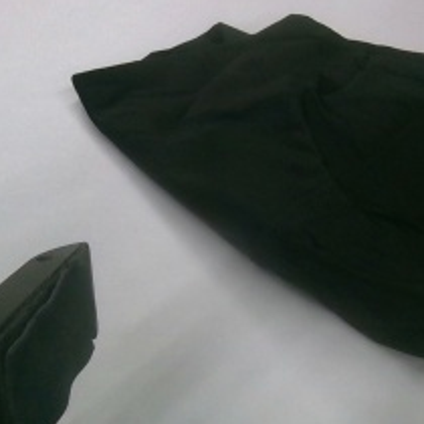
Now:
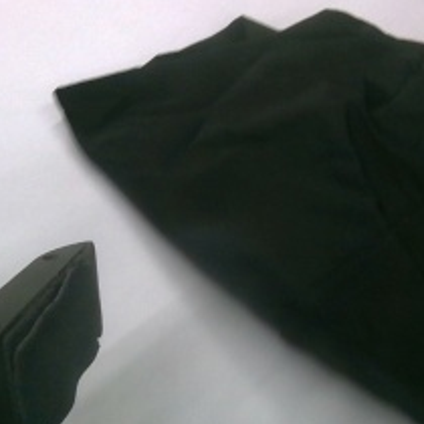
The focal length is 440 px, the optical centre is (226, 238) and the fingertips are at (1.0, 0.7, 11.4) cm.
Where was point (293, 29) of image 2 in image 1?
[263, 32]
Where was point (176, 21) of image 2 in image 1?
[166, 25]
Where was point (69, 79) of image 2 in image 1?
[81, 69]
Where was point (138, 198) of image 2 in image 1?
[139, 162]
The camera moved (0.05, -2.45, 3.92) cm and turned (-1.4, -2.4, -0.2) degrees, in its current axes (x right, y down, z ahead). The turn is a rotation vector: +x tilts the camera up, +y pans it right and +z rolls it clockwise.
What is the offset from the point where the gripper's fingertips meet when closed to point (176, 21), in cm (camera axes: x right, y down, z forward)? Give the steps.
Match in image 1: (166, 25)
Lens distortion: small
With the camera's turn undone = (166, 25) rotated by (1.4, 2.4, 0.2) degrees = (185, 12)
Parallax in x = 185 - 176 = 9 px, too small to triangulate
Estimated depth ~ 21.0 cm
Right of the camera = (x - centre x) * depth / focal length = (176 - 226) * 21.0 / 440 = -2.4 cm
Down from the camera = (y - centre y) * depth / focal length = (21 - 238) * 21.0 / 440 = -10.4 cm
Offset = (right, down, depth) - fingertips = (-2.4, -10.4, 21.0) - (1.0, 0.7, 11.4) = (-3.4, -11.1, 9.6) cm
Between the fingers? no
